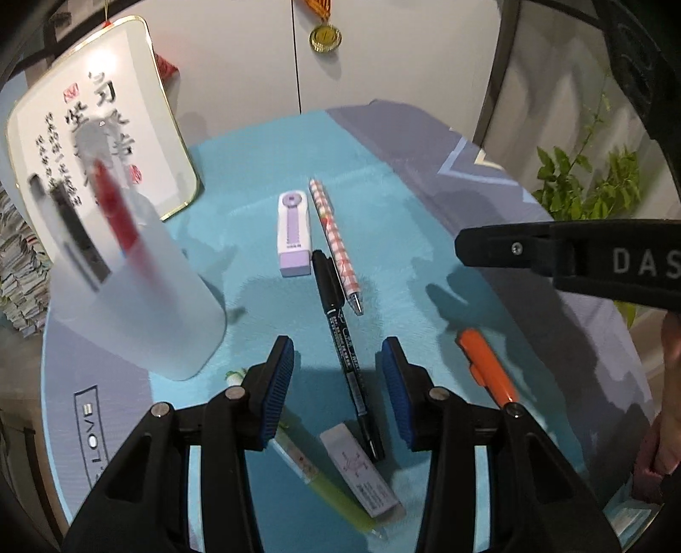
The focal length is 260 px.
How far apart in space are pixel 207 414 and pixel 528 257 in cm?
12.4

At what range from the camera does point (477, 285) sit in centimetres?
17.2

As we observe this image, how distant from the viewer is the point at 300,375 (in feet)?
0.46

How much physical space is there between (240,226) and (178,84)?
0.41m

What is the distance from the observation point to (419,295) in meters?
0.17

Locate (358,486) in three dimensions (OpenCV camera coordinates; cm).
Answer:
(0.8, 10.2, 9.8)

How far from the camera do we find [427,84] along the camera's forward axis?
0.49 metres

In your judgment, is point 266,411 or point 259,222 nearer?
point 266,411

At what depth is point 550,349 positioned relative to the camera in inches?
5.48

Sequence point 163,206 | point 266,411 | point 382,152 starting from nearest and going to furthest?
point 266,411, point 163,206, point 382,152

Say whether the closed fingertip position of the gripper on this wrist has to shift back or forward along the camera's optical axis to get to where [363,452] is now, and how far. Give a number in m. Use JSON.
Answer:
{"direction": "back", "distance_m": 0.021}

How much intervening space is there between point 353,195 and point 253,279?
0.369 feet

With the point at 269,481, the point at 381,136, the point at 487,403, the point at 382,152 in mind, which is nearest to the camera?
the point at 269,481

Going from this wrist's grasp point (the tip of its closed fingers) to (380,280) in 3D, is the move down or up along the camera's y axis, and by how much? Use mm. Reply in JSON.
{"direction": "up", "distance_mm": 33}

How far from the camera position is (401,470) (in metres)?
0.11

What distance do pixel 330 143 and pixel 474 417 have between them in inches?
11.54

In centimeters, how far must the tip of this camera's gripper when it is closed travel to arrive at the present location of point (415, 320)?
5.4

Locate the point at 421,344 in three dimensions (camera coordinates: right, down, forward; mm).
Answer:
(48, 41, 149)

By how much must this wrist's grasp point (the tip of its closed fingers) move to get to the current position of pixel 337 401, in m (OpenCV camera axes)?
(-0.002, 0.033, 0.001)

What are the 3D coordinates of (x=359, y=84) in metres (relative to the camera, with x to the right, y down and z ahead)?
(0.039, -0.423, 0.459)

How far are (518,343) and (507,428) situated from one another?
11.8 cm

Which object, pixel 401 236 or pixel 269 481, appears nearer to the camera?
pixel 269 481

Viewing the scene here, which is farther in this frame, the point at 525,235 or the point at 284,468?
the point at 284,468

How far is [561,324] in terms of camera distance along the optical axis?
0.15 m

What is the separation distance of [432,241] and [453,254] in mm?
20

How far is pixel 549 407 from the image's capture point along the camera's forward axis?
0.381 feet

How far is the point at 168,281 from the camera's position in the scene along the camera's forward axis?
0.10 metres
